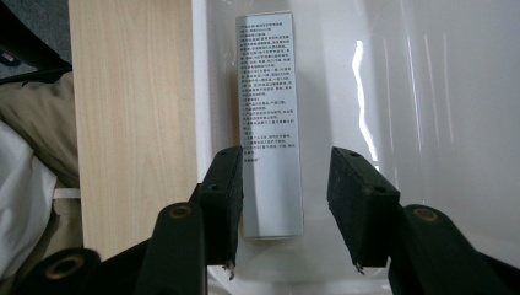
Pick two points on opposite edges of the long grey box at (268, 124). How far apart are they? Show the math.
Real size ~ 3.4 cm
Endpoints: (239, 126), (297, 124)
Apparent size = sqrt((297 - 239)**2 + (126 - 124)**2) = 58 px
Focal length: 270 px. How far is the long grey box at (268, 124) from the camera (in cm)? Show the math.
Distance = focal length * real size / apparent size = 270 * 3.4 / 58 = 15.8 cm
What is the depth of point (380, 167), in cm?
24.3
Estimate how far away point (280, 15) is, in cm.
16.3
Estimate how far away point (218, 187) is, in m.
0.075
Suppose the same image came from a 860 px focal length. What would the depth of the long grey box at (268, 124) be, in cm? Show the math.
Distance = focal length * real size / apparent size = 860 * 3.4 / 58 = 50.4 cm
